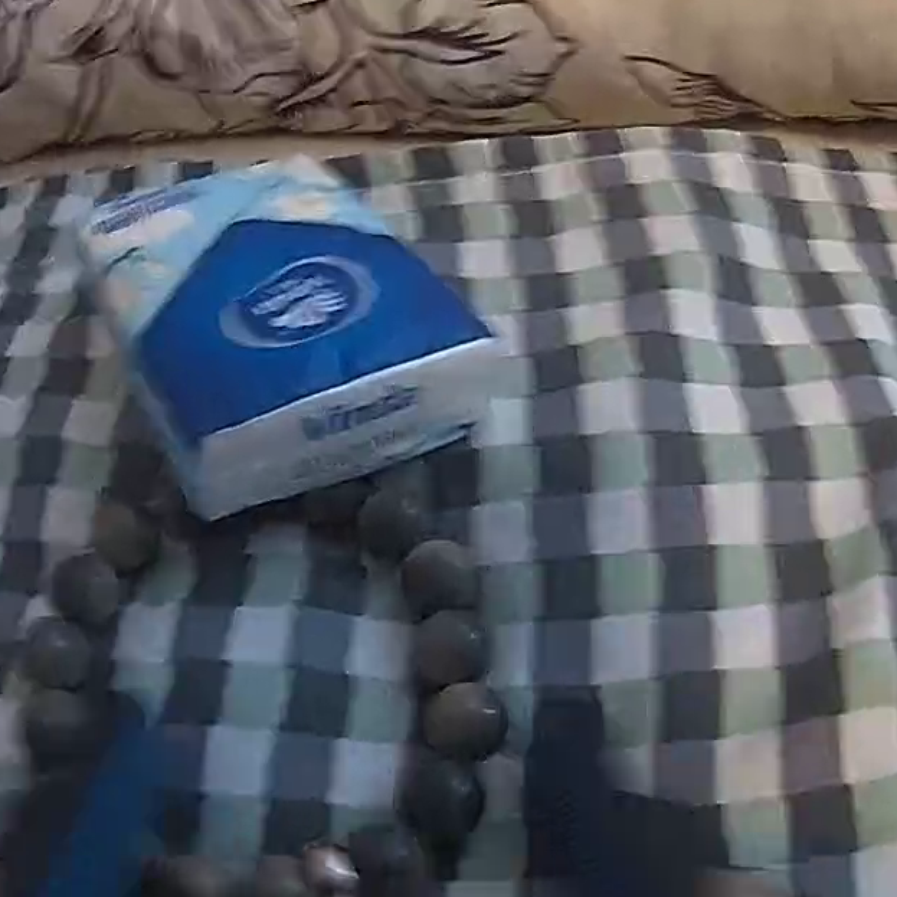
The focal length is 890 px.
**Would it be wrong to say the blue tissue pack is in the right half of the picture?
A: no
B: yes**
B: yes

**With the camera turning rightward, would whatever is at the centre of the current view leave the shot earlier or later than the blue tissue pack?
A: later
B: earlier**
A: later

